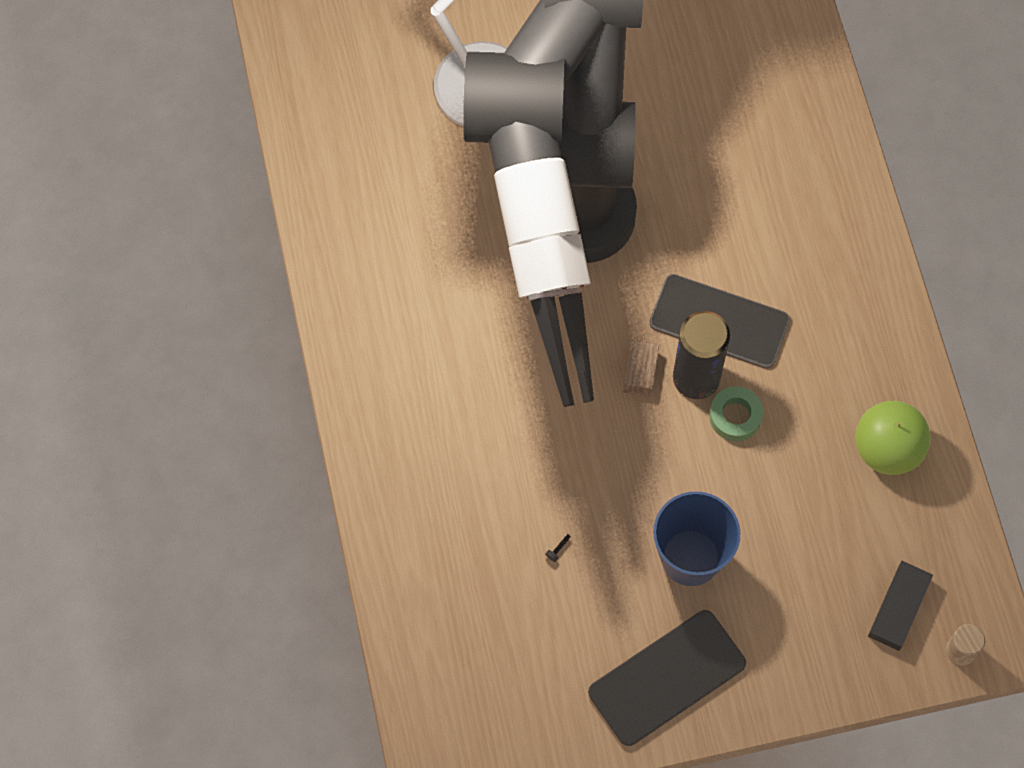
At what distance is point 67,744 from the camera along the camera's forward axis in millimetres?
3186

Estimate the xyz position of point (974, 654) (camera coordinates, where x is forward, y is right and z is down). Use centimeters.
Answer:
(220.8, 47.9, 28.0)

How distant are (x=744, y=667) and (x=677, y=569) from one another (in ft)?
0.459

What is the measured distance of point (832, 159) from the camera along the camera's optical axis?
2.467 metres

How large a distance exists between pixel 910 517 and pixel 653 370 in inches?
12.65

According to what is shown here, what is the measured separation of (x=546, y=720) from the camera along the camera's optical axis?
2.236 m

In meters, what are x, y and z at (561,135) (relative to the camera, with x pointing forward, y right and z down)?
(2.135, 0.050, -0.249)

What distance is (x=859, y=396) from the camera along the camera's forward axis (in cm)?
236.2

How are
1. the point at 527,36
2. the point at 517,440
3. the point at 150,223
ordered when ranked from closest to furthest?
the point at 527,36
the point at 517,440
the point at 150,223

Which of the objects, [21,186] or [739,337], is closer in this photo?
[739,337]

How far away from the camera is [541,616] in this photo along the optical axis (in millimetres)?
2276

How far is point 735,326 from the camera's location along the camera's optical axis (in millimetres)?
2385

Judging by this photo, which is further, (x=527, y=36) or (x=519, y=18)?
(x=519, y=18)

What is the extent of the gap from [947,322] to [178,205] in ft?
4.150

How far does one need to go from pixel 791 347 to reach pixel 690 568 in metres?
0.284

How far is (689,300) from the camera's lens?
239.6 cm

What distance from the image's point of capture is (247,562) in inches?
129.31
